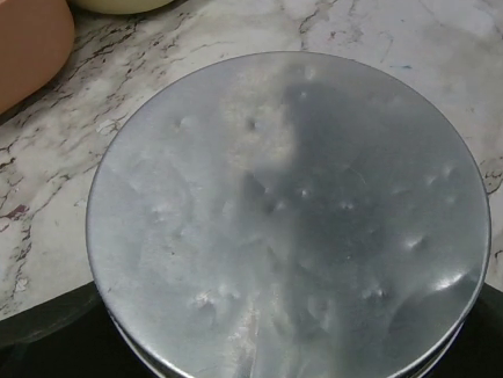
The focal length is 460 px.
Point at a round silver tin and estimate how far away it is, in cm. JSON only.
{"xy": [289, 225], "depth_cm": 8.9}
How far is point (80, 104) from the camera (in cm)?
18.5
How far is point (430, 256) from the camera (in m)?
0.088
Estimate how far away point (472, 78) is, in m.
0.206
